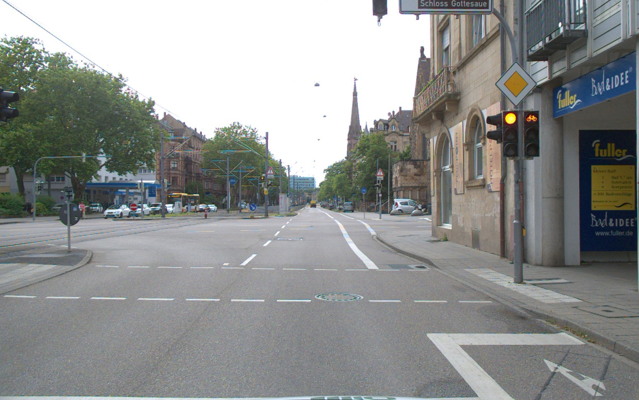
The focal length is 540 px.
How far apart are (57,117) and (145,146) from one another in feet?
37.6

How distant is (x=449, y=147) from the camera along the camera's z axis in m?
19.9

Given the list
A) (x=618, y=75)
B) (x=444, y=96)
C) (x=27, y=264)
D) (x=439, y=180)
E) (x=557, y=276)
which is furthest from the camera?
(x=439, y=180)

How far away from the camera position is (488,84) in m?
14.8

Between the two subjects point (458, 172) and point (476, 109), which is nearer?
point (476, 109)

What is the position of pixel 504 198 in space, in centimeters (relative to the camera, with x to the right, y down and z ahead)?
(452, 4, 1354)

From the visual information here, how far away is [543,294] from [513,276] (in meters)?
2.18

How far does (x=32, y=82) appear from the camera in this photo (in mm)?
75633

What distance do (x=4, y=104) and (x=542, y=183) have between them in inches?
434

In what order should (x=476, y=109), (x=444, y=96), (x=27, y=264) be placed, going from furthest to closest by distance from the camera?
(x=444, y=96) > (x=476, y=109) > (x=27, y=264)

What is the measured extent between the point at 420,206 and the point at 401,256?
49.4m

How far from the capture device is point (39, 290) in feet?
28.5

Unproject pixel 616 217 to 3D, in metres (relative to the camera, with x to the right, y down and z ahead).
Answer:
(6.72, 0.45, 12.36)

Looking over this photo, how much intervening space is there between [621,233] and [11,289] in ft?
40.8

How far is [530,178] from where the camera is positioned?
12652 mm

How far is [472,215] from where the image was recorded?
54.1 feet

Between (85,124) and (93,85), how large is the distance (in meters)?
5.06

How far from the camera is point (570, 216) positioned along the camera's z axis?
12289 millimetres

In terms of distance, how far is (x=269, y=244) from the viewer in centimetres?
1935

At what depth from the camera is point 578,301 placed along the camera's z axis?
7.96 m

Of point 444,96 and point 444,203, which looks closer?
point 444,96

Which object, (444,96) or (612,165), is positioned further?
(444,96)

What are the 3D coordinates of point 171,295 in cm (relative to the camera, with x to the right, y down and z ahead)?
(-237, 146, 834)
